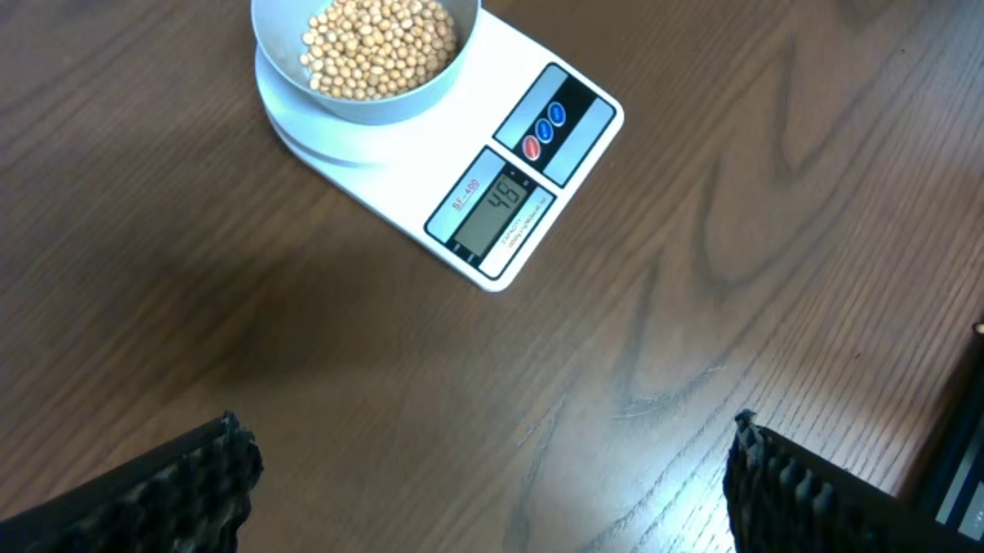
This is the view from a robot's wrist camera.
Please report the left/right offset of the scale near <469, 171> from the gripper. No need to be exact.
Left: 16 mm.
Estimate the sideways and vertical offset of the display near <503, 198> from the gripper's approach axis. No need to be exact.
Right: 5 mm, down: 20 mm.
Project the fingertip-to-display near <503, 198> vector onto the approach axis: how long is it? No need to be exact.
227 mm.
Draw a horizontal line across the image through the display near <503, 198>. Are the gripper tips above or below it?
Below.
